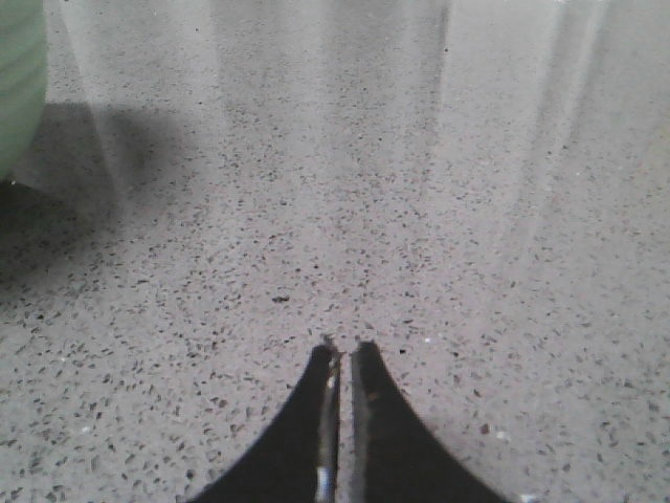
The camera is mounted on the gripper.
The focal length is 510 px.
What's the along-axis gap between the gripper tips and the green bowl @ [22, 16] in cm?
Approximately 10.6cm.
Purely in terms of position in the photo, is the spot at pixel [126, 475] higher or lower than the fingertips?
Lower.
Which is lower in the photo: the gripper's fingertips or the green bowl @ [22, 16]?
The gripper's fingertips.
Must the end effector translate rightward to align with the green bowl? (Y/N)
N.
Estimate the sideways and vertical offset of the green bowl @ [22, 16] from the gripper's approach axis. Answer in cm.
11.4cm to the left / 8.1cm up.
